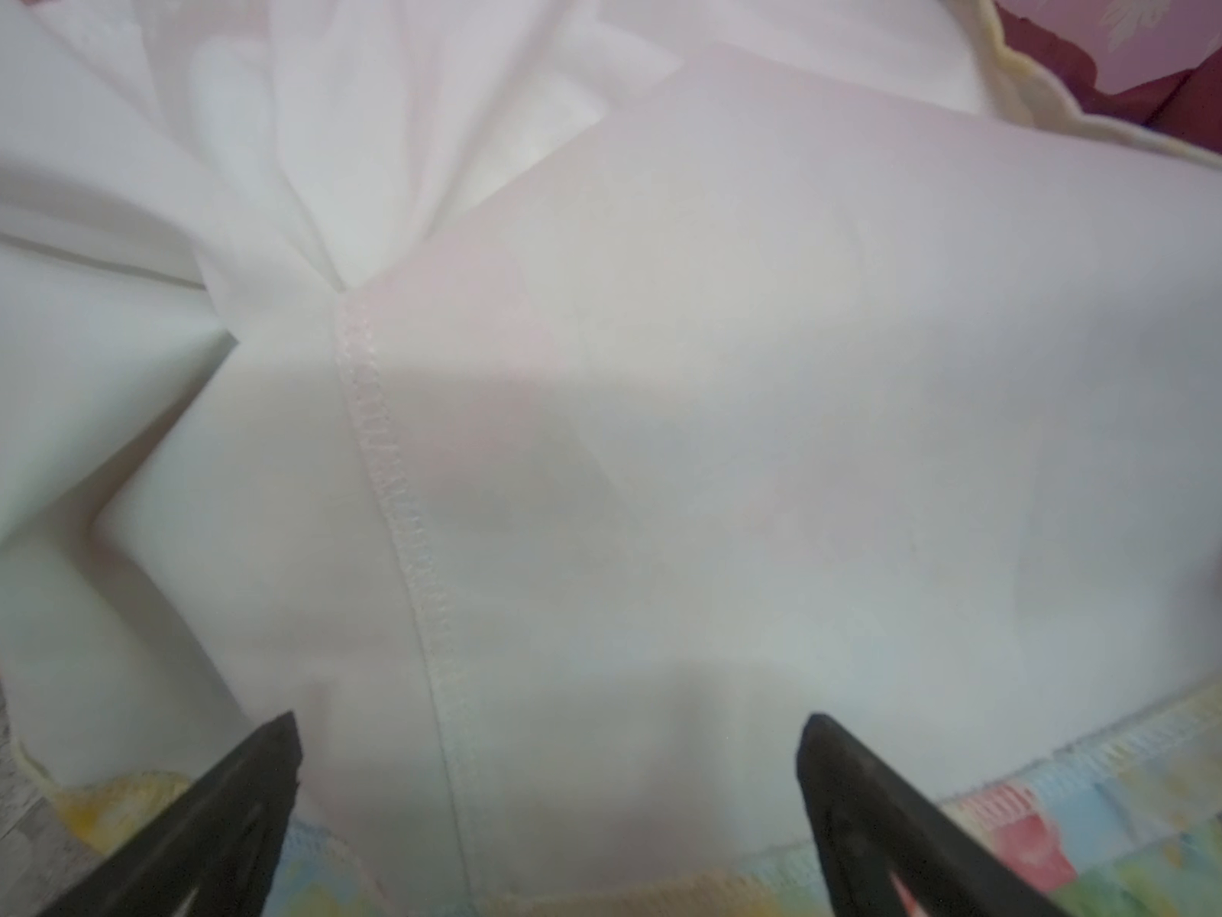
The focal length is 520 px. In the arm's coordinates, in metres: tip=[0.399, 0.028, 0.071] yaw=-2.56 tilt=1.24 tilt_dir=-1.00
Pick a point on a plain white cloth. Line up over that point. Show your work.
Plain white cloth: at (510, 444)
Where the gripper would land: (542, 774)
Error right in the picture ≈ -0.008 m
Error up in the picture ≈ 0.045 m
Picture right, in the arm's axes = (cos(yaw), sin(yaw)) = (cos(-2.56), sin(-2.56)) = (-0.836, -0.549)
Picture up, in the arm's axes = (-sin(yaw), cos(yaw)) = (0.549, -0.836)
Move = error right × picture right + error up × picture up = -0.008 × (-0.836, -0.549) + 0.045 × (0.549, -0.836) = (0.031, -0.033) m
New position = tip + move = (0.399, 0.028) + (0.031, -0.033) = (0.430, -0.005) m
Length of the move = √(0.031² + (-0.033)²) = 0.045 m
Lined up before moving (within 0.02 m)? 0.045 ≥ 0.02, so no
